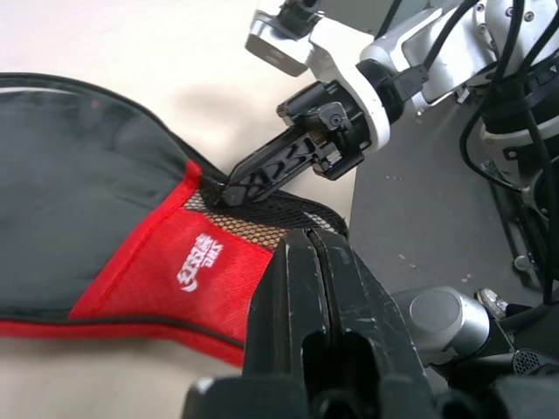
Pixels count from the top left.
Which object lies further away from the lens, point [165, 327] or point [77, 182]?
point [77, 182]
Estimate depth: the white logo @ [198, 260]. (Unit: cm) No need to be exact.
20 centimetres
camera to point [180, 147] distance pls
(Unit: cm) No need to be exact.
25 centimetres
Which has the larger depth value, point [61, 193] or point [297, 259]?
point [61, 193]
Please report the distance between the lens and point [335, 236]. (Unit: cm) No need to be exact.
9 centimetres
